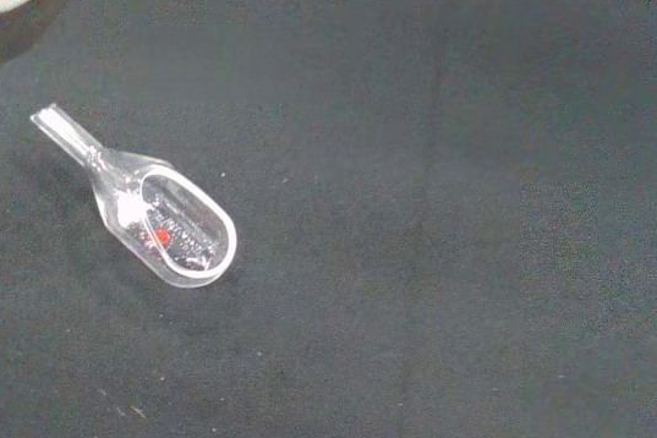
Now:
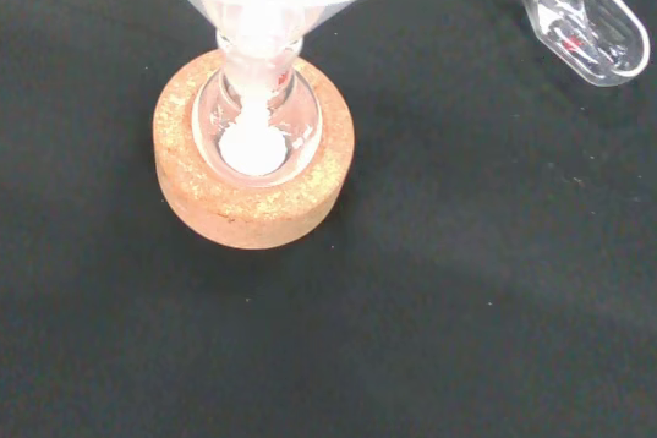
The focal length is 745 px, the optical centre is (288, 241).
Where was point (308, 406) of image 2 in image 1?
out of view
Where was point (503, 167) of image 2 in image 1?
[37, 400]
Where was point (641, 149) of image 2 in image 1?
[229, 363]
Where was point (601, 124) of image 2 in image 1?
[182, 333]
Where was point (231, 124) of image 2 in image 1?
out of view
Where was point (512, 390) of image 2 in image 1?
out of view
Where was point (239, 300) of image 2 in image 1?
out of view
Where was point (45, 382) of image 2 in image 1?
out of view
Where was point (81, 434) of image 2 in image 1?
out of view
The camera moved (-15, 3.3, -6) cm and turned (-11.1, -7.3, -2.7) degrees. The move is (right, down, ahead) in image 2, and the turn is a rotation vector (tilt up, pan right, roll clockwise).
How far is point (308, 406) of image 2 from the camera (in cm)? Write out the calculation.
In image 1: out of view, so can't triangulate
Depth: about 28.3 cm
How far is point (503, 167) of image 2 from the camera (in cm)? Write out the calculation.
In image 1: (37, 400)
Lens distortion: small
Without the rotation = (37, 400) rotated by (11.1, 7.3, 2.7) degrees = (140, 241)
Shift in x = 140 - 503 = -363 px
Pixels from centre = 140 - 288 = -148 px
Depth = (focal length * move right - pixels from centre * move ahead) / shift = (745 * (-15) - (-148) * (-6)) / (-363) = (-11175 - 888) / (-363) = -12063 / (-363) = 33.2 cm
